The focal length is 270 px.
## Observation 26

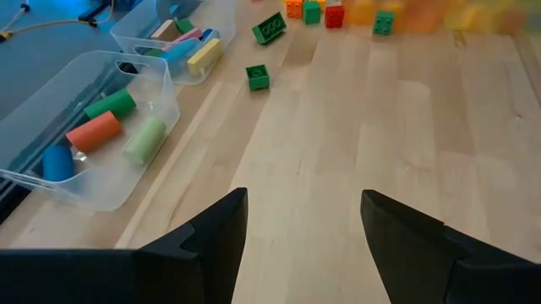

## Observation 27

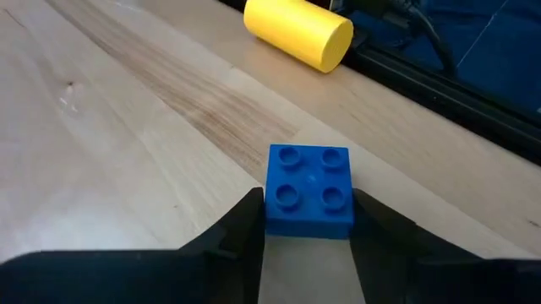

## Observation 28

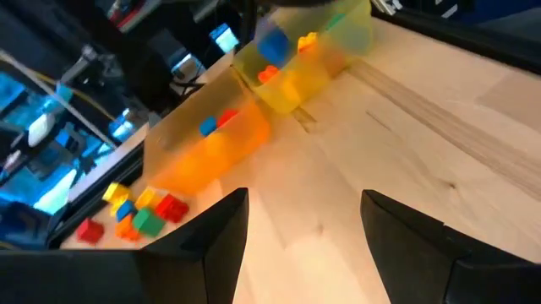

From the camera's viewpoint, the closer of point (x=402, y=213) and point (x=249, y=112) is point (x=402, y=213).
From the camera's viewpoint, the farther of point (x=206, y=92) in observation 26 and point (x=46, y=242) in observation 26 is point (x=206, y=92) in observation 26.
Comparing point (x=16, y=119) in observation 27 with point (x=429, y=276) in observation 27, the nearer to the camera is point (x=429, y=276) in observation 27.
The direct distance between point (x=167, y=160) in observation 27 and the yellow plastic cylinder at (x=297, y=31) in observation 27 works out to 3.8 in.
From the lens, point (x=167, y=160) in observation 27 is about 5.2 in away.
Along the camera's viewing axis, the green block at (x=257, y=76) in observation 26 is 16.6 in out.
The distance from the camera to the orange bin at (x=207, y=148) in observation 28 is 14.1 in.
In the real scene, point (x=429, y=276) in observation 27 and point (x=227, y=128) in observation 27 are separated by 4.4 in, point to point.
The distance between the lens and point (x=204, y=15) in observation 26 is 22.9 in.
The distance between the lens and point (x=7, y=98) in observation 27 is 6.3 in.
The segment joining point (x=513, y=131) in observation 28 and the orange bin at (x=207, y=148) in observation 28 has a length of 12.4 in.
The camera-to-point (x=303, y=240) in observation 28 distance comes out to 10.7 in.
